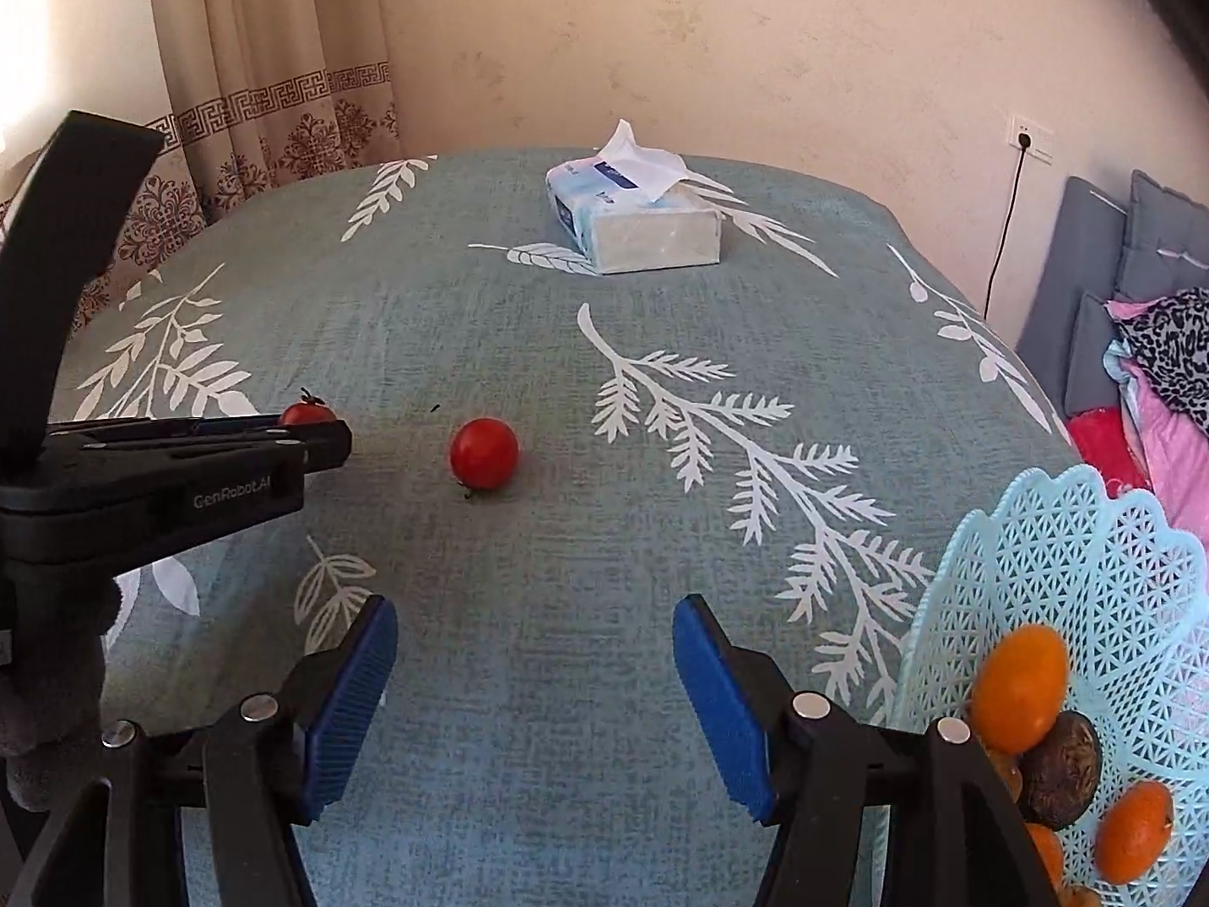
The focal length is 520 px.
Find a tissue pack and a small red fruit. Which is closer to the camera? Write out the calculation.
Tissue pack: pixel (609, 214), depth ≈ 28.3 cm
Small red fruit: pixel (486, 443), depth ≈ 19.3 cm
Compare the depths: 19.3 < 28.3
Closer: small red fruit
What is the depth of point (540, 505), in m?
0.20
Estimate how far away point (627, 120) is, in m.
0.88
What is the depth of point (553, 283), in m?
0.30
